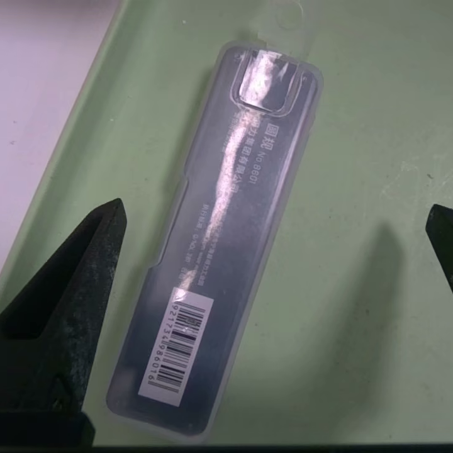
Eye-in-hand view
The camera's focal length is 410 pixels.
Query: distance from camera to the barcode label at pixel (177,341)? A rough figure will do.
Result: approximately 13 cm
